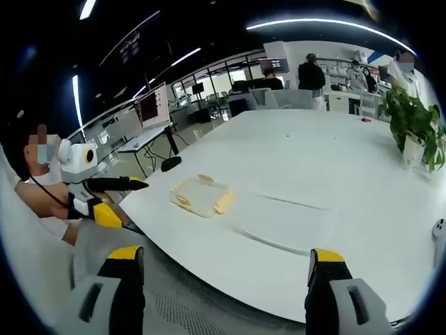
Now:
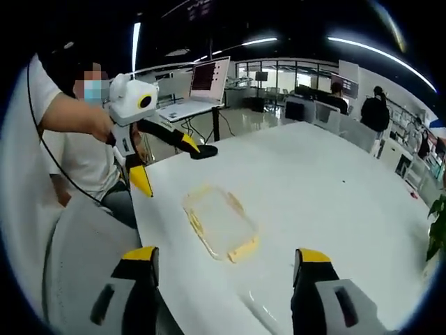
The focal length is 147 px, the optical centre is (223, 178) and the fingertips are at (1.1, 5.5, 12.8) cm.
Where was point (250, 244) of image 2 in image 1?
[227, 196]
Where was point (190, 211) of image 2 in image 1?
[177, 197]
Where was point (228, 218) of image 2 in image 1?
[205, 191]
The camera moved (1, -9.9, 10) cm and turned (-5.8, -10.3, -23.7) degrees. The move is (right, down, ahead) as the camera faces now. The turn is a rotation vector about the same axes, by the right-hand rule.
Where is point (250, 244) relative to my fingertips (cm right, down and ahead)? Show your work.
Same point in image 1: (227, 196)
Lens distortion: too large to triangulate
Estimated depth ≈ 25.6 cm
Right of the camera ≈ 5.0 cm
Down from the camera ≈ 12.4 cm
Offset = (right, down, depth) - fingertips = (5.0, 12.4, 25.6) - (1.1, 5.5, 12.8) = (3.9, 6.9, 12.8) cm
Between the fingers? no
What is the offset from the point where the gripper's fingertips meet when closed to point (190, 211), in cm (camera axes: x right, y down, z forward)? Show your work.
Same point in image 1: (177, 197)
Lens distortion: small
Corrected for the turn = (177, 197) rotated by (5.8, 10.3, 23.7) degrees = (204, 168)
Shift in y = 168 - 211 = -43 px
Pixels from centre = 168 - 178 = -10 px
Depth = (focal length · move down - pixels from centre · move ahead) / shift = (147 · (-9.9) - (-10) · 10) / (-43) = (-1455.3 - (-100)) / (-43) = -1355.3 / (-43) = 31.5 cm
Right of the camera ≈ -7.4 cm
Down from the camera ≈ 7.4 cm
Offset = (right, down, depth) - fingertips = (-7.4, 7.4, 31.5) - (1.1, 5.5, 12.8) = (-8.5, 1.9, 18.7) cm
Between the fingers? no
